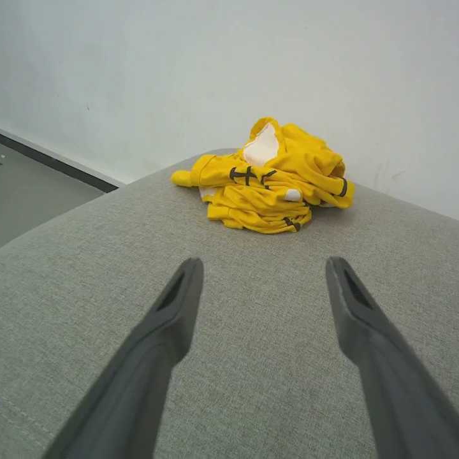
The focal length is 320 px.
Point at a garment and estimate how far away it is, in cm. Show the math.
Position in the image: (268, 178)
Opposite edges: (212, 220), (329, 148)
Size in the image = sqrt((329 - 212)^2 + (220 - 148)^2) = 137 px
Physical size: about 14.7 cm
Depth = focal length * physical size / size in the image = 320 * 14.7 / 137 = 34.3 cm
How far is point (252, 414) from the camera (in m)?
0.20
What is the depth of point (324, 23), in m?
0.57
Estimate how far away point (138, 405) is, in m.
0.06
